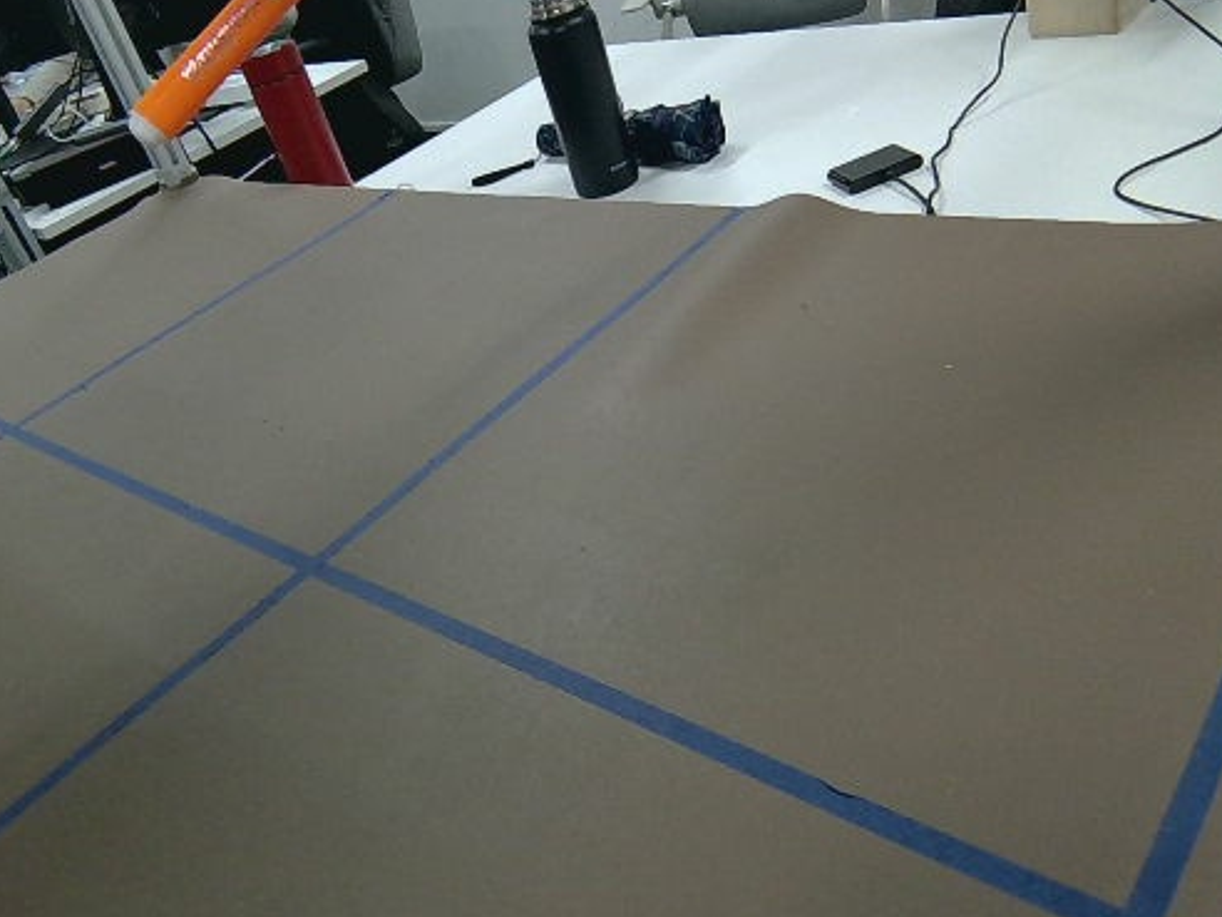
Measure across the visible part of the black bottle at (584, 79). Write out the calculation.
Real size ≈ 6.5 cm
Endpoints: (546, 91), (608, 73)
Size in pixels = √((608 - 546)² + (91 - 73)²) = 65 px
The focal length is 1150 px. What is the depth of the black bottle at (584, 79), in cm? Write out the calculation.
Depth = focal length · real size / size in pixels = 1150 · 6.5 / 65 = 115.0 cm
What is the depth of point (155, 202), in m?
1.301
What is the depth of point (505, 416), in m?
0.656
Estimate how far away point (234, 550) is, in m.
0.619
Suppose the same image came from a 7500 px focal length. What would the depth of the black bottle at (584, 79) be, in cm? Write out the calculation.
Depth = focal length · real size / size in pixels = 7500 · 6.5 / 65 = 750.0 cm
